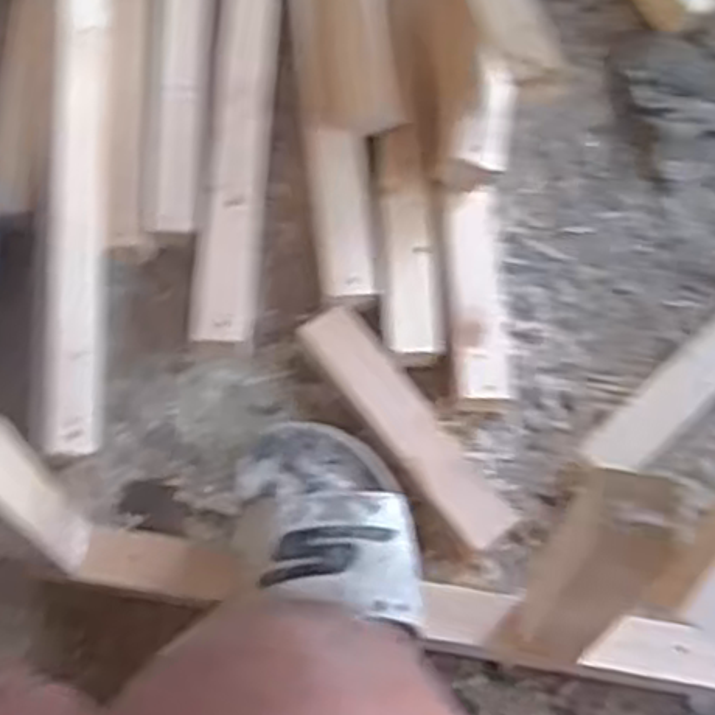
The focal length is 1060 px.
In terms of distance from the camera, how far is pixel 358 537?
0.638 metres

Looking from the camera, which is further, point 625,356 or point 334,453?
point 625,356

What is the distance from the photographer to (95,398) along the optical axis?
724 millimetres

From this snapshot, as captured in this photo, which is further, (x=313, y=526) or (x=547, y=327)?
(x=547, y=327)

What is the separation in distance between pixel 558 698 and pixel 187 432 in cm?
29.7

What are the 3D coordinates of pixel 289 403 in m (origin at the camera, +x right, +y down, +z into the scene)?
(-0.050, 0.033, 0.783)

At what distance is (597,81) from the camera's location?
88.1cm

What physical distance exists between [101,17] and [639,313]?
470 mm

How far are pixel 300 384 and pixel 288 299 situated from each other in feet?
0.254

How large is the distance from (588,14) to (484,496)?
42.5 centimetres

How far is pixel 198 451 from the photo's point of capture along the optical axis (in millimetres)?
746

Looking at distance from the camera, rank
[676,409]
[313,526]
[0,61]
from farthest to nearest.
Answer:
[0,61]
[676,409]
[313,526]

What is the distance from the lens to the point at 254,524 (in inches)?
26.37

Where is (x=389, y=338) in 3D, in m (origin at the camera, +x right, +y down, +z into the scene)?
(0.022, -0.014, 0.753)

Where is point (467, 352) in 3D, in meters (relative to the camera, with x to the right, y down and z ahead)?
(0.075, -0.005, 0.754)

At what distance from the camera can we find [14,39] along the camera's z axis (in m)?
0.815

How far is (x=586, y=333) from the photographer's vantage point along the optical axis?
2.629 feet

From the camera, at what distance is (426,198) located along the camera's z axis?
2.592 ft

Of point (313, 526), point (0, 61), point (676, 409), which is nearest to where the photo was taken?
point (313, 526)

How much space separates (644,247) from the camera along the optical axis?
825 mm

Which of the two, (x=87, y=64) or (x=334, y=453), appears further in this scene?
(x=87, y=64)

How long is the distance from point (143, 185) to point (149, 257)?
0.055 meters

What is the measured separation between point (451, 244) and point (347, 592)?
277 mm
